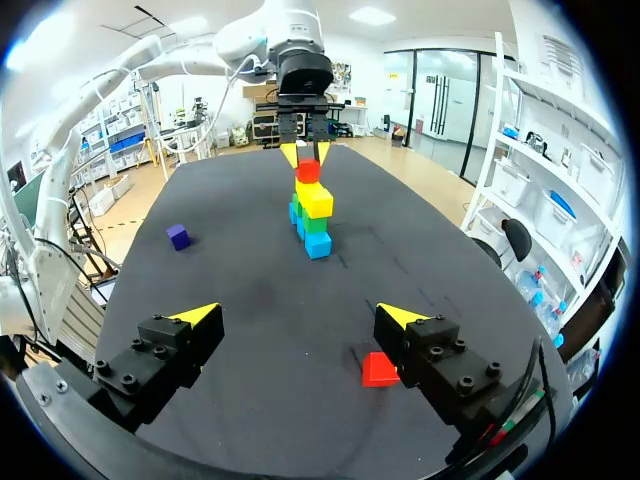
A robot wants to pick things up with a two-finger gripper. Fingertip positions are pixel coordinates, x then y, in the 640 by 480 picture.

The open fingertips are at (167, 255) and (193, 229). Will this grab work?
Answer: Yes

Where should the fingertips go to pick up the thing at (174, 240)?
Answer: [[163, 248], [196, 232]]

